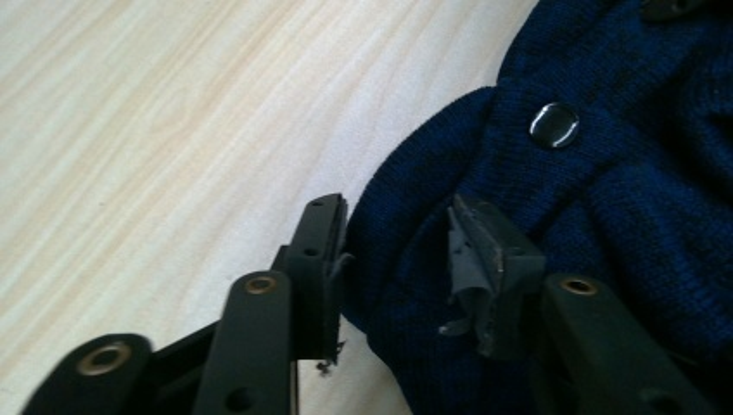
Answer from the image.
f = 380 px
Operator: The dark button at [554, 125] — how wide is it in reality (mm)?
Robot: Somewhere near 10 mm.
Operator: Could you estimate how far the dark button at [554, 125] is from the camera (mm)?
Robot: 96 mm, roughly.
